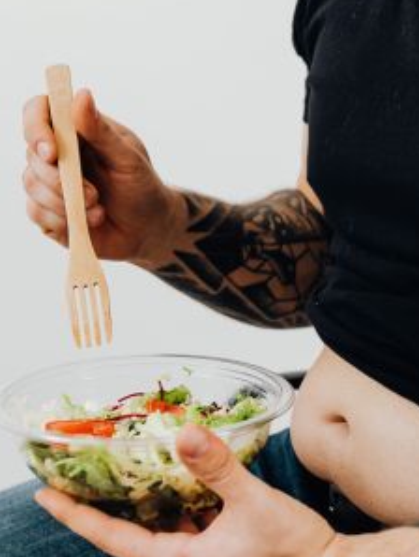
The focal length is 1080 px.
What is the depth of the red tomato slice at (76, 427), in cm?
85.9
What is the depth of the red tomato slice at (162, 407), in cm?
92.7
